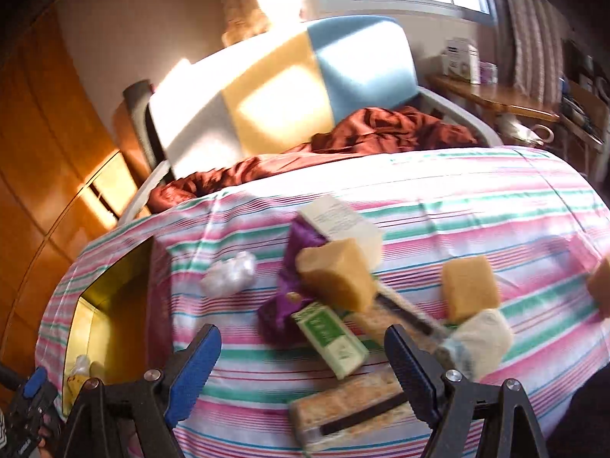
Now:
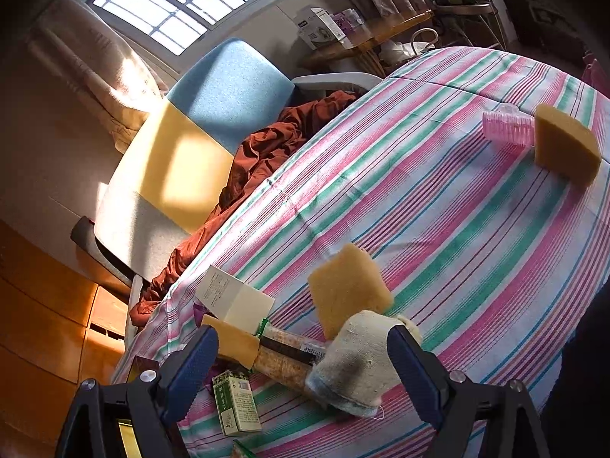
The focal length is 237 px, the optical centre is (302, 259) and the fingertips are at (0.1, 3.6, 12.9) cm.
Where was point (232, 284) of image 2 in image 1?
[366, 224]
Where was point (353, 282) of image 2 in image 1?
[485, 285]
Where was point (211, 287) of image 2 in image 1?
[330, 215]
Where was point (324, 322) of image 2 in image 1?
[452, 304]
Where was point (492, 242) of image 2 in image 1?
[551, 312]
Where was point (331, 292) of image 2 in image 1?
[467, 285]
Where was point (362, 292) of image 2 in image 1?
[489, 297]
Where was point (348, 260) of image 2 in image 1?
[483, 267]
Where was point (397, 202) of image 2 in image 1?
[504, 248]
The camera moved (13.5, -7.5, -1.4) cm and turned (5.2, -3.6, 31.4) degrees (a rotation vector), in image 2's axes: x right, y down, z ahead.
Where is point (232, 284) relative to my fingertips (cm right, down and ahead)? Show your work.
In image 1: (366, 224)
Lens distortion: small
Corrected for the turn = (366, 224) rotated by (-5.2, 3.6, -31.4) degrees = (358, 212)
Parallax in x = 358 - 232 = 126 px
Pixels from centre = 358 - 302 = 56 px
Depth = (focal length × move right - pixels from centre × move ahead) / parallax = (237 × 13.5 - 56 × (-1.4)) / 126 = (3199.5 - (-78.4)) / 126 = 3277.9 / 126 = 26.0 cm
Right of the camera ≈ -7.9 cm
Down from the camera ≈ 2.7 cm
From the fingertips = (right, down, depth) - fingertips = (-7.9, 2.7, 26.0) - (0.1, 3.6, 12.9) = (-8.0, -0.9, 13.1) cm
Would closing now pinch that exact spot? no
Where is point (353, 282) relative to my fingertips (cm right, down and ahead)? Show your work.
In image 1: (485, 285)
Lens distortion: too large to triangulate
Depth by eye ≈ 17.7 cm
Right of the camera = (x - centre x) × depth / focal length = (353 - 302) × 17.7 / 237 = 3.8 cm
Down from the camera = (y - centre y) × depth / focal length = (282 - 259) × 17.7 / 237 = 1.7 cm
From the fingertips = (right, down, depth) - fingertips = (3.8, 1.7, 17.7) - (0.1, 3.6, 12.9) = (3.7, -1.9, 4.8) cm
Would closing now pinch that exact spot? no
